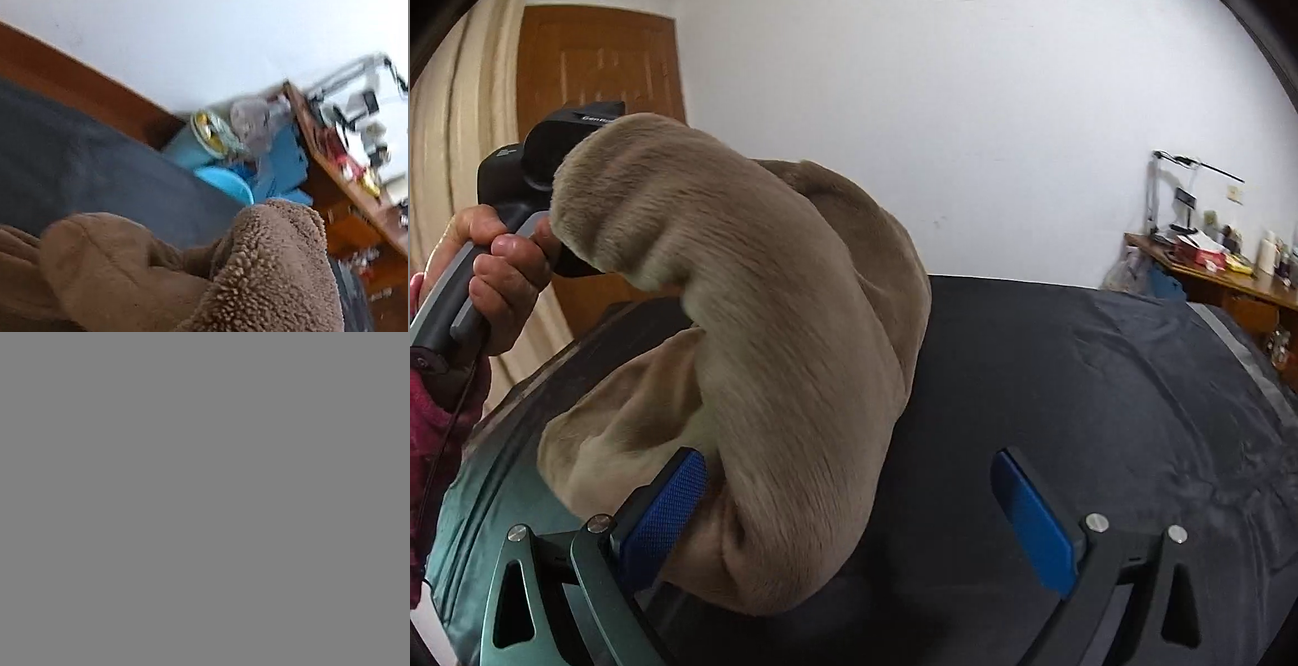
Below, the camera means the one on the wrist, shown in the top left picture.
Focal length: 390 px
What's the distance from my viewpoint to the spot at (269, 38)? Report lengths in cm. The spot at (269, 38) sits about 158.4 centimetres away.
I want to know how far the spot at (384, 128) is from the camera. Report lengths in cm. 201.5 centimetres from the camera.
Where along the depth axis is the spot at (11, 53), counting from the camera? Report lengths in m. The depth is 1.414 metres.
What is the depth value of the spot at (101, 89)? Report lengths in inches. Roughly 64.6 inches from the viewpoint.
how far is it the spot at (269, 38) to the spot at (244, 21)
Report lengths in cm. 13.8 centimetres or so.
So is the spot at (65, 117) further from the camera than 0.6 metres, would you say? No
